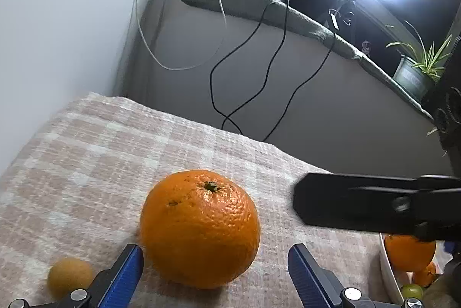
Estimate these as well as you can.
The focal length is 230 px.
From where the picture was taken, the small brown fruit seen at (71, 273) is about 9.7 cm away.
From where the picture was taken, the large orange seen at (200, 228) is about 11.0 cm away.
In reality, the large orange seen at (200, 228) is 6.7 cm wide.
